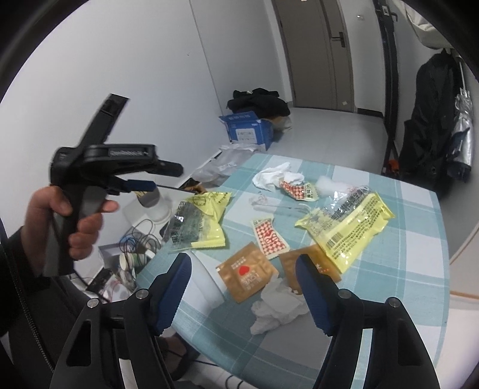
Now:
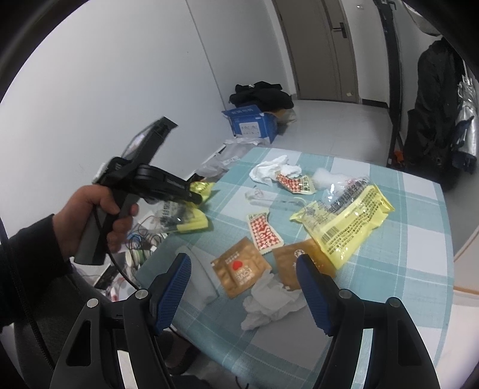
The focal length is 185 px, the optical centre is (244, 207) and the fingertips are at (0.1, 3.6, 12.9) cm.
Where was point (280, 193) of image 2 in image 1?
[284, 199]
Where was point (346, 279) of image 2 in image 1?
[350, 283]
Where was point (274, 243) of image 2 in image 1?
[280, 248]
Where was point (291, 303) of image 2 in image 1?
[300, 307]
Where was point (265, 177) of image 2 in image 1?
[269, 183]
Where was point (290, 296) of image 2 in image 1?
[299, 299]
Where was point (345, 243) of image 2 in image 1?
[349, 248]
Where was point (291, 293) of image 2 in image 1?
[299, 297]
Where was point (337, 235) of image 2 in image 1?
[341, 240]
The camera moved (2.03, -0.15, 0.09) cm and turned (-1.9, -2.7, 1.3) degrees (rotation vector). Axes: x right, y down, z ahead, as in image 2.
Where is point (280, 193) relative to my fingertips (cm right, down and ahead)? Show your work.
Match in image 1: (284, 199)
Lens distortion: small
With the camera's turn undone = (284, 199) rotated by (1.9, 2.7, -1.3) degrees = (293, 192)
Shift in x = 293 − 280 = 13 px
Pixels from centre = 293 − 244 = 49 px
Depth = (focal length × move right − pixels from centre × move ahead) ÷ shift = (185 × 2.03 − 49 × 0.09) ÷ 13 = (375.55 − 4.41) ÷ 13 = 371.14 ÷ 13 = 28.5 cm
Right of the camera ≈ 5.7 cm
Down from the camera ≈ -2.3 cm
From the fingertips = (right, down, depth) − fingertips = (5.7, -2.3, 28.5) − (0.1, 3.6, 12.9) = (5.6, -5.9, 15.6) cm
Between the fingers? no
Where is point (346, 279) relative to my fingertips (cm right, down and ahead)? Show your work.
Match in image 1: (350, 283)
Lens distortion: too large to triangulate
Depth by eye ≈ 17.2 cm
Right of the camera ≈ 11.4 cm
Down from the camera ≈ 8.0 cm
From the fingertips = (right, down, depth) − fingertips = (11.4, 8.0, 17.2) − (0.1, 3.6, 12.9) = (11.3, 4.4, 4.3) cm
Between the fingers? no
